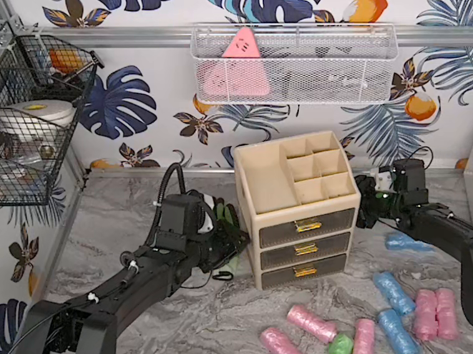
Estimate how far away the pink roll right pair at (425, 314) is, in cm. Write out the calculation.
Physical size ≈ 11.1 cm
Opposite edges: (425, 288), (425, 341)
Apparent size = 341 − 288 = 53 px
Focal length ≈ 470 px
Depth = focal length × physical size / apparent size = 470 × 11.1 / 53 = 98.4 cm
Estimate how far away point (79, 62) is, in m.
0.972
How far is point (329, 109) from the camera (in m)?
1.144
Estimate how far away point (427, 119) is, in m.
1.159
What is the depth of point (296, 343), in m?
0.940
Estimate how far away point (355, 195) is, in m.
0.854
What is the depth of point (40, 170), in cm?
74.5
